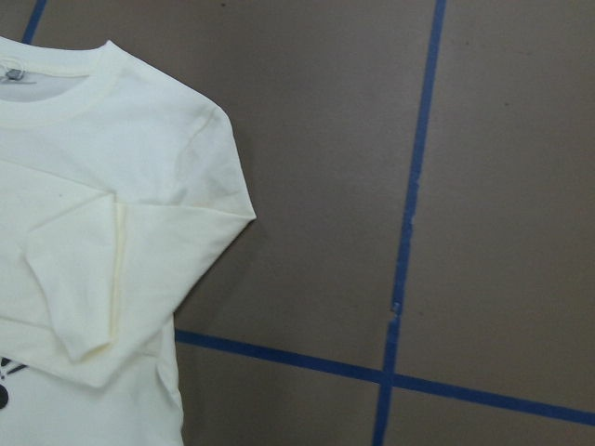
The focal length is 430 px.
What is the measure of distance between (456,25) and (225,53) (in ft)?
0.755

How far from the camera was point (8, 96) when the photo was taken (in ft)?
1.356

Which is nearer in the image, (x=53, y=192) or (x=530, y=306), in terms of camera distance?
(x=530, y=306)

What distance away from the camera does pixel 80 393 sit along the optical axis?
34.9cm

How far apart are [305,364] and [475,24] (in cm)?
36.5

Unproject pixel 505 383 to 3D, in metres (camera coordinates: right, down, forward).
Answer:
(0.168, 0.132, 0.349)

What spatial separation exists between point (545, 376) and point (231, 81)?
38.0 centimetres

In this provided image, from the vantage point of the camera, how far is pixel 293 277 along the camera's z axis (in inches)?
14.63

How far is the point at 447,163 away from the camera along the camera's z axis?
15.50 inches

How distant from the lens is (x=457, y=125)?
40.2 centimetres

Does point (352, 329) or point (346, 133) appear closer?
point (352, 329)

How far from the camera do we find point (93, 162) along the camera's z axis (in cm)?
39.8

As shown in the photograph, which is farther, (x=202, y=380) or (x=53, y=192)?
(x=53, y=192)

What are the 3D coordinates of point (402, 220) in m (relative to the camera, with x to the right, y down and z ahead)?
(0.092, -0.001, 0.382)

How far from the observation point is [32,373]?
353 millimetres

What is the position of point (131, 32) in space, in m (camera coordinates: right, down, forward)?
(-0.167, -0.190, 0.429)

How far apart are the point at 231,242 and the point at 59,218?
156 mm

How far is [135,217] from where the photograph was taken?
385mm

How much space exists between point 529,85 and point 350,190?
20.3cm

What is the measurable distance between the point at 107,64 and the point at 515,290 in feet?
1.417

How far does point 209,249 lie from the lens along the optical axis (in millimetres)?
366
